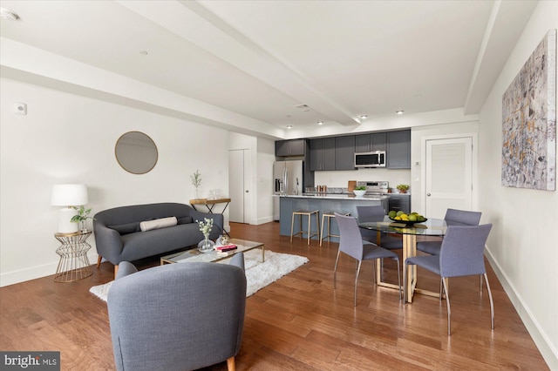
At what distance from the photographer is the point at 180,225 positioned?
14.7 ft

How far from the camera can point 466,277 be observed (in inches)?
132

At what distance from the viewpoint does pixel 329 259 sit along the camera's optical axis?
410 centimetres

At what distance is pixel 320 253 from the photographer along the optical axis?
4434mm

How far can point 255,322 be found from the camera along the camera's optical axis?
2328 mm

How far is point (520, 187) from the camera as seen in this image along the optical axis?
2338 mm

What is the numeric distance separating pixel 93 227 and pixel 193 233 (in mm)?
1367

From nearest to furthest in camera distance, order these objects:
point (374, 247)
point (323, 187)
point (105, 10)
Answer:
point (105, 10) < point (374, 247) < point (323, 187)

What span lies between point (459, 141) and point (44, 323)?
22.4 ft

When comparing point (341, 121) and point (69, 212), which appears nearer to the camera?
point (69, 212)

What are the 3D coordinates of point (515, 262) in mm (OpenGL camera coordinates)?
(2338, -762, -2625)

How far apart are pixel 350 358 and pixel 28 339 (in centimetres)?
248

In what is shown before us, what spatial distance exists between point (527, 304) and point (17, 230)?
5.46 m

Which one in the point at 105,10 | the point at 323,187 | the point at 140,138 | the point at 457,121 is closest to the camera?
the point at 105,10

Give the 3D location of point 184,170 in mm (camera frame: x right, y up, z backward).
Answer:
(-1892, 305, -5316)

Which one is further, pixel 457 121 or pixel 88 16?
pixel 457 121

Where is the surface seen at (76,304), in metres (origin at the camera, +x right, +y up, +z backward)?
(-2.05, -1.20, -2.69)

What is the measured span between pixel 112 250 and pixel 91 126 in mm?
1926

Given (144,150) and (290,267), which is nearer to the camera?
(290,267)

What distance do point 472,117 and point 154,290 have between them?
20.4ft

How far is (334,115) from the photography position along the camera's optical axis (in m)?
5.44

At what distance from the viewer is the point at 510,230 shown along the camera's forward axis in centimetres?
282

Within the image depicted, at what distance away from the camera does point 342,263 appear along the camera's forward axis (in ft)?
12.8
